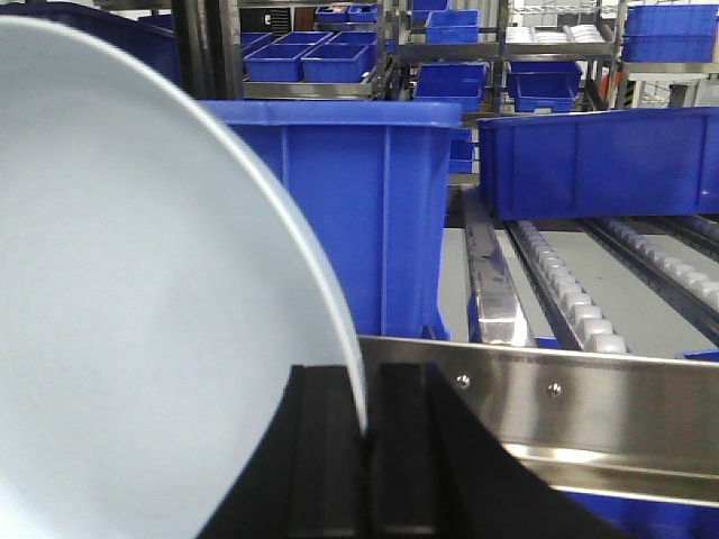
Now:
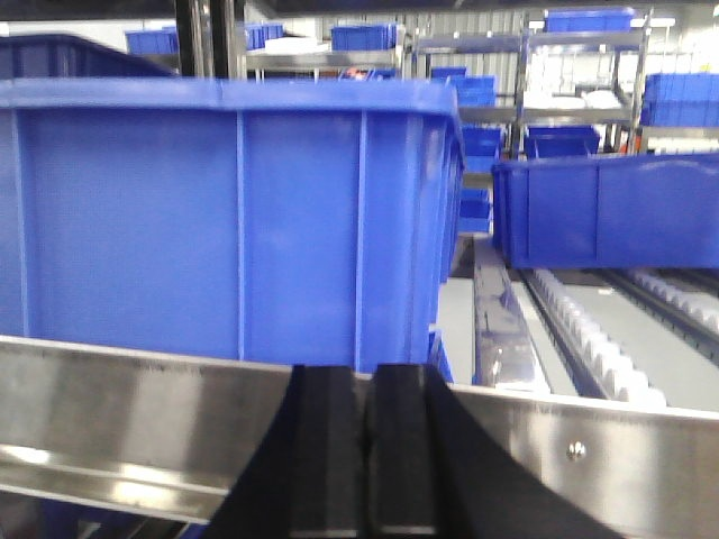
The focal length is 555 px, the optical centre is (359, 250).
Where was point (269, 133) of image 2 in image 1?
[305, 142]
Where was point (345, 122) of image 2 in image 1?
[370, 133]
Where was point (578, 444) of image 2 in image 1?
[555, 384]
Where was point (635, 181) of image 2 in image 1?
[612, 136]
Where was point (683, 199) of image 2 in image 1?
[655, 152]
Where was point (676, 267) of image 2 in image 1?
[646, 215]
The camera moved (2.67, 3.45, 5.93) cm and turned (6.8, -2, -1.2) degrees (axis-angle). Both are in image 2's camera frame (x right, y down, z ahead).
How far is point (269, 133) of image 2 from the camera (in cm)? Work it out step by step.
Same point in image 1: (305, 142)
Lens distortion: small
Without the rotation = (305, 142) rotated by (-6.8, 2, 1.2) degrees = (327, 208)
Parallax in y = 208 − 133 = 75 px
Pixels from centre = 208 − 250 = -42 px
Depth = (focal length × move down − pixels from centre × move ahead) / parallax = (555 × 3.45 − (-42) × 5.93) / 75 = (1914.75 − (-249.06)) / 75 = 2163.81 / 75 = 28.9 cm
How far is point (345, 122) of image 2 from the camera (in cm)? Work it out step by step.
Same point in image 1: (370, 133)
Lens distortion: small
Without the rotation = (370, 133) rotated by (-6.8, 2, 1.2) degrees = (391, 201)
Parallax in y = 201 − 122 = 79 px
Pixels from centre = 201 − 250 = -49 px
Depth = (focal length × move down − pixels from centre × move ahead) / parallax = (555 × 3.45 − (-49) × 5.93) / 79 = (1914.75 − (-290.57)) / 79 = 2205.32 / 79 = 27.9 cm
